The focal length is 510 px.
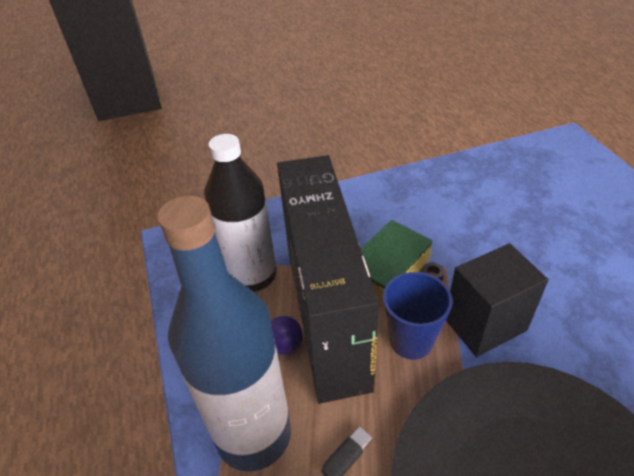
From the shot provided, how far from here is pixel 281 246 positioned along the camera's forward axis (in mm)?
708

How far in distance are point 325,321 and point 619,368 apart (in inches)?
13.82

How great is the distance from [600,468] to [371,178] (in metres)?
0.49

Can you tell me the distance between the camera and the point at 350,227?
50.3cm

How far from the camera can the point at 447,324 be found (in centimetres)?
60.1

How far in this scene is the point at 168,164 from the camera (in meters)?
2.17

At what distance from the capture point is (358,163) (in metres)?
2.12

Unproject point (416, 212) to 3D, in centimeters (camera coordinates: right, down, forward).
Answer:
(14.5, -3.6, 74.1)

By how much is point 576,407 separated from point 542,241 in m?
0.25

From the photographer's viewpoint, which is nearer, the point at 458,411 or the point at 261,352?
the point at 261,352

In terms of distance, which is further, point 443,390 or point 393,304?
point 393,304

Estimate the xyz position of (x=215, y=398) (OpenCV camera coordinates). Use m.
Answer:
(-0.076, 0.121, 0.394)

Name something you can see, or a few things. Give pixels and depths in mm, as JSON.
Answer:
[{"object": "box", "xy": [494, 298], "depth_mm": 507}, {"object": "sponge", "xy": [394, 254], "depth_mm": 636}, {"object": "ball", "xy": [286, 334], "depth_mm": 557}, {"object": "bottle", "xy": [240, 215], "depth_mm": 560}]

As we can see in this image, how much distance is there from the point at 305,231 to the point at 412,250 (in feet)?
0.63

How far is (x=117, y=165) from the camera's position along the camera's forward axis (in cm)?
218.2

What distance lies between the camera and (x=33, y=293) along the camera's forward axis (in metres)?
1.71

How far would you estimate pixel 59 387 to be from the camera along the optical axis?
146.5cm

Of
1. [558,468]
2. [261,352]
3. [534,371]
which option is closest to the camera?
[261,352]
